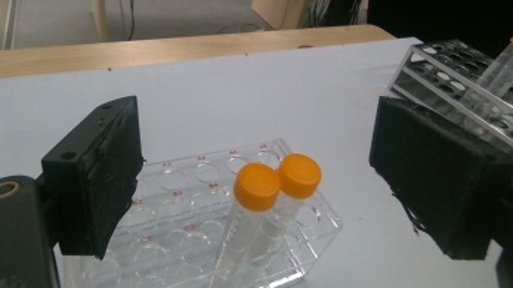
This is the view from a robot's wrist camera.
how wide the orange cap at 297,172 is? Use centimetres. About 1.9 centimetres
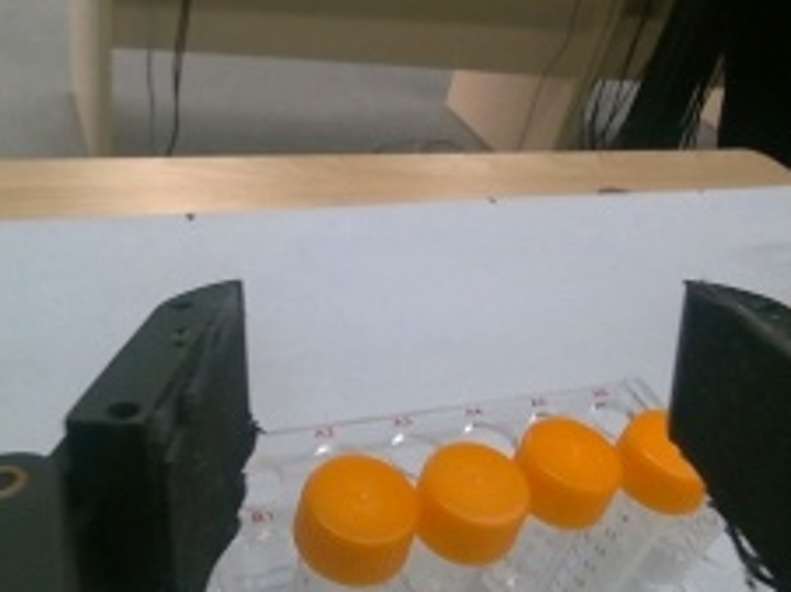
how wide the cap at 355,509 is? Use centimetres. About 2.0 centimetres
